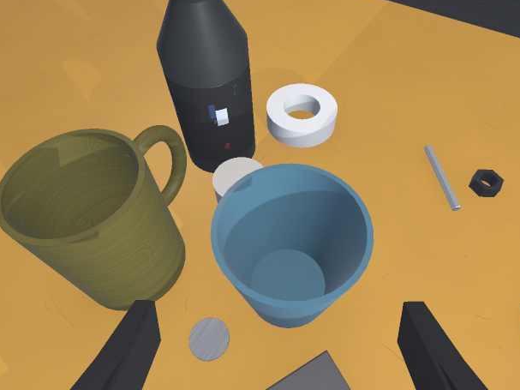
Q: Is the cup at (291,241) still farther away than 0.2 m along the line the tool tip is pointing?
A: nope
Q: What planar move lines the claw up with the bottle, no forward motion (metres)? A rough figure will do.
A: 0.04 m to the left and 0.06 m up should do it.
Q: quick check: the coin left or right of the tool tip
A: Left!
